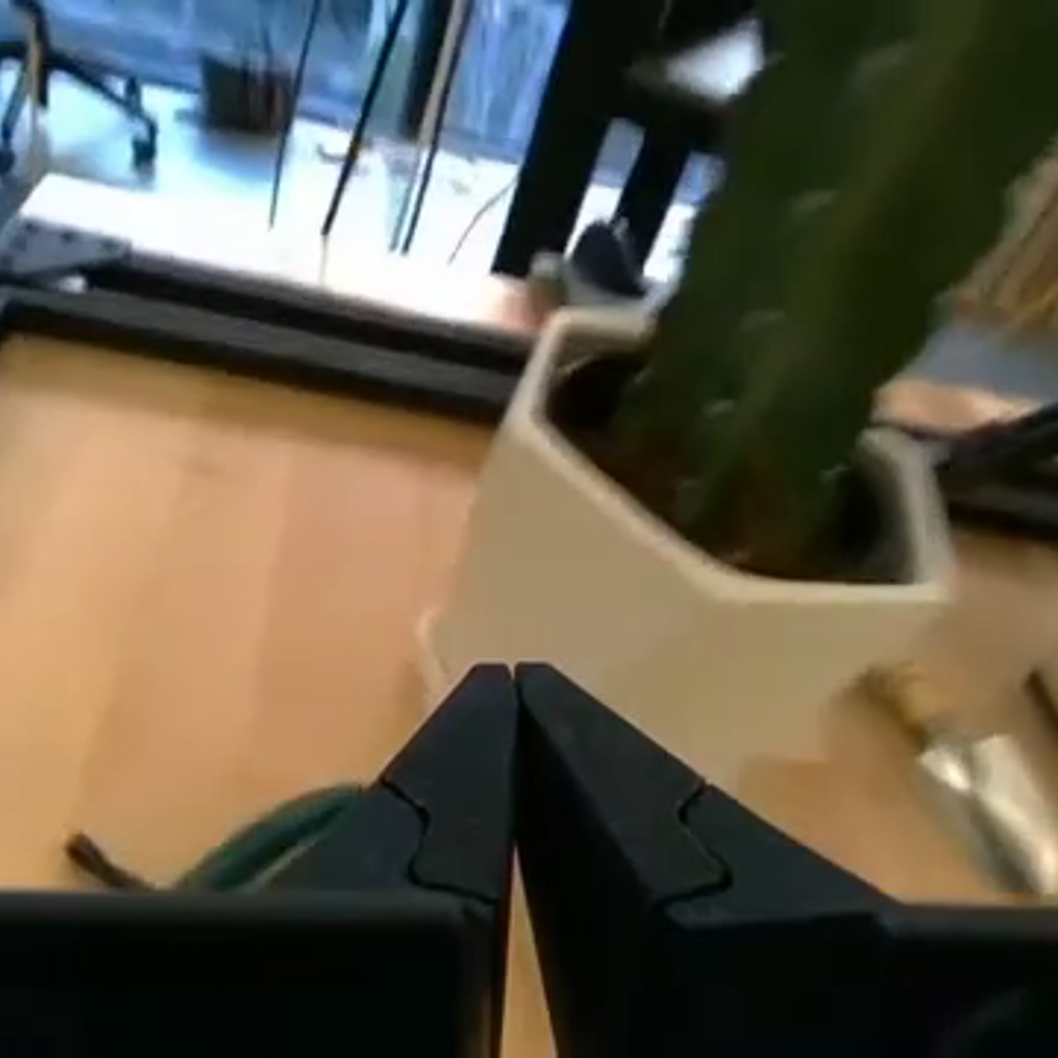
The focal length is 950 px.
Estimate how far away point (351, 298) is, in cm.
54.1
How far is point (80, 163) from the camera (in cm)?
243.7
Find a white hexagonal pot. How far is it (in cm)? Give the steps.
Pixel: (712, 648)
Edge pixels: (481, 483), (906, 648)
Size in pixels = √((906 − 481)² + (648 − 483)²) = 456 px
Physical size ≈ 12.8 cm
Distance from the camera = focal length × physical size ÷ size in pixels = 950 × 12.8 ÷ 456 = 26.7 cm
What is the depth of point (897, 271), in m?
0.227
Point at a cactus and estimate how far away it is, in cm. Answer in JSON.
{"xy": [909, 101], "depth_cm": 19.8}
